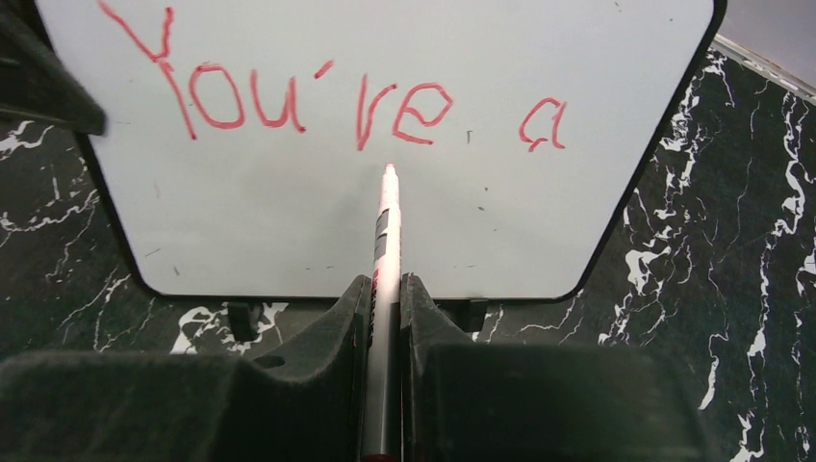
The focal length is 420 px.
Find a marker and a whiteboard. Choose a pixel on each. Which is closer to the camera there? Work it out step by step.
Marker: at (378, 404), depth ≈ 10.4 cm
Whiteboard: at (505, 95), depth ≈ 20.4 cm
Comparison: 10.4 < 20.4
Closer to the camera: marker
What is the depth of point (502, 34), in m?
0.186
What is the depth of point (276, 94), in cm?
19.3
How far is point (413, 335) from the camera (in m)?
0.090
